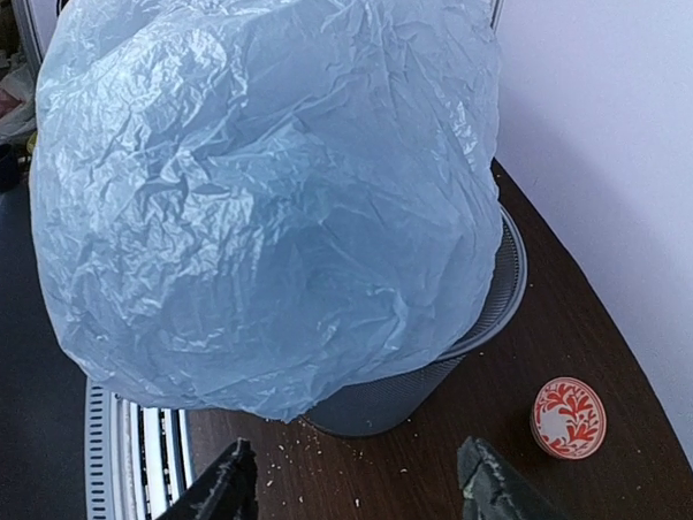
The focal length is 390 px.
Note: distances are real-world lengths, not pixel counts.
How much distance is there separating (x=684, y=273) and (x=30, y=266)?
1.099 meters

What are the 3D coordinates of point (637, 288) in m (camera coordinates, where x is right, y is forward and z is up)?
(0.495, 0.538, -0.051)

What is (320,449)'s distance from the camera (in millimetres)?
433

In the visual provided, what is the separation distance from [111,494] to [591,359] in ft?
2.344

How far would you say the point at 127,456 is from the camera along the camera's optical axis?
391 millimetres

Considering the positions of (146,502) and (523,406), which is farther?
(523,406)

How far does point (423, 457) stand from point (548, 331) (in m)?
0.295

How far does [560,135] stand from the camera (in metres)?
0.667

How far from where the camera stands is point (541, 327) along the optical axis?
570mm

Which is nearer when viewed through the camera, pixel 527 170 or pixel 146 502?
pixel 146 502

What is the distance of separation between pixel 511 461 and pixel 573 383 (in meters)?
0.134

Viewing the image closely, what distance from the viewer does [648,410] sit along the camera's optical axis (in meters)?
0.473

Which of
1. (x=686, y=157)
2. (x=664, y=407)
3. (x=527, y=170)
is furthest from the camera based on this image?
(x=527, y=170)

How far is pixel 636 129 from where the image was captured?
0.490 m

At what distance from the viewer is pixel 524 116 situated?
2.496 ft

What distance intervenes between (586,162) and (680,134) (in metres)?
0.212

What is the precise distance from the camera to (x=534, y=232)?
2.342 feet

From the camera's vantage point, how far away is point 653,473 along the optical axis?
0.402m

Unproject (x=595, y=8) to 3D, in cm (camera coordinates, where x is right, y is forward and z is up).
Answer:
(44.3, 49.3, 44.6)

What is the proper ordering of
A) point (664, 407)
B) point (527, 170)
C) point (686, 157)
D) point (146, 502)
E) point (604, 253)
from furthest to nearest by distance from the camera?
point (527, 170) → point (604, 253) → point (664, 407) → point (686, 157) → point (146, 502)

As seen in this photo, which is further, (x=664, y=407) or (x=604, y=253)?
(x=604, y=253)

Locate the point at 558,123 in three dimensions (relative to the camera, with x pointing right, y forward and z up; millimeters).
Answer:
(421, 663, 269)

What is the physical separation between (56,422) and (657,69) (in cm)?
101.2
